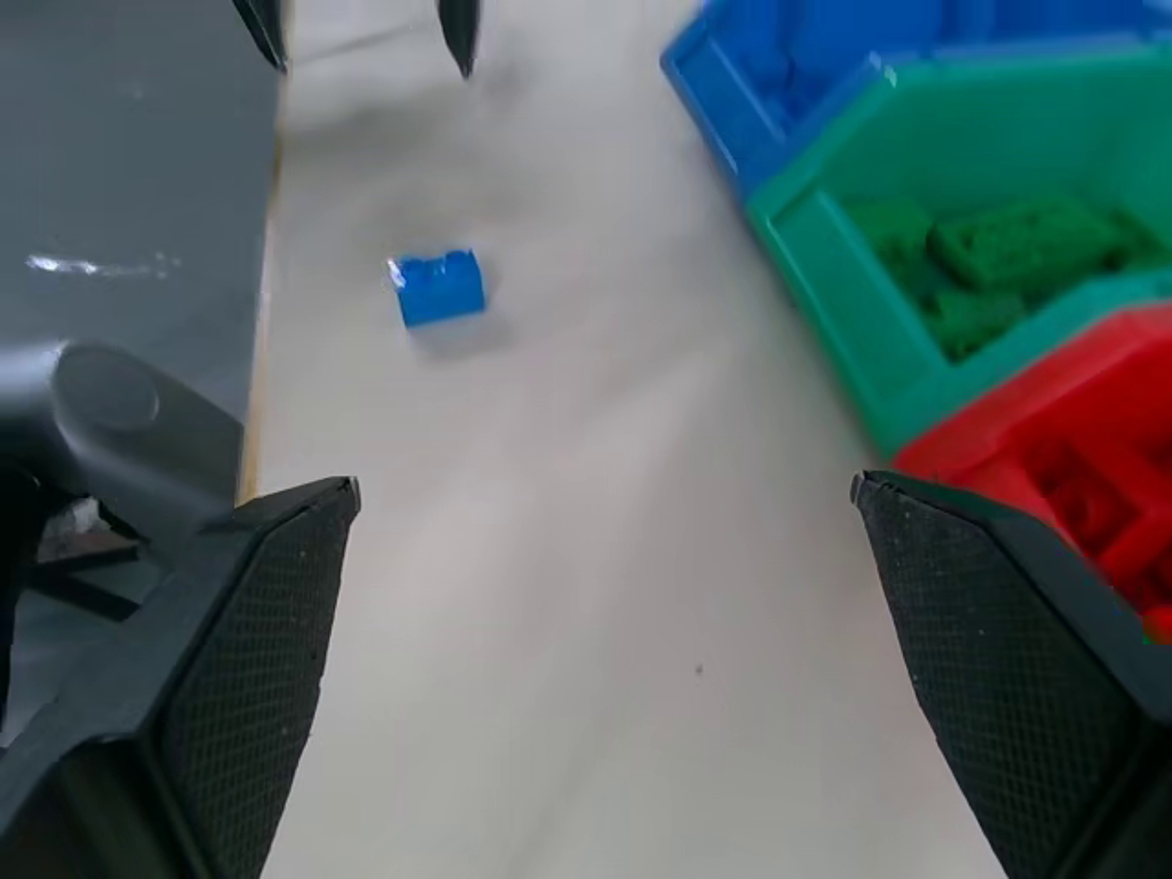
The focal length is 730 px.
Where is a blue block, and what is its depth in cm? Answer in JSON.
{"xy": [440, 290], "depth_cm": 26.4}
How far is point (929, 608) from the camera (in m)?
0.08
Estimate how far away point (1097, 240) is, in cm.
27.6
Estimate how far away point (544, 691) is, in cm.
19.7
